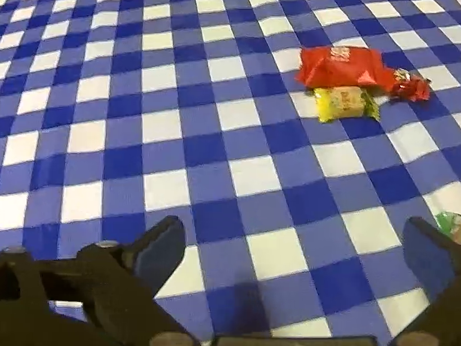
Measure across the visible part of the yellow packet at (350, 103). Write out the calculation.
Physical size ≈ 4.4 cm
Opposite edges: (317, 104), (376, 103)
Size in pixels = √((376 − 317)² + (104 − 103)²) = 59 px
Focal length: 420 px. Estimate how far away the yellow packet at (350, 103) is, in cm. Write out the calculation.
Distance = focal length × physical size ÷ size in pixels = 420 × 4.4 ÷ 59 = 31.3 cm
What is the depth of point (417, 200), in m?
0.245
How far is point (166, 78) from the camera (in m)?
0.322
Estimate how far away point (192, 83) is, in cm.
31.9
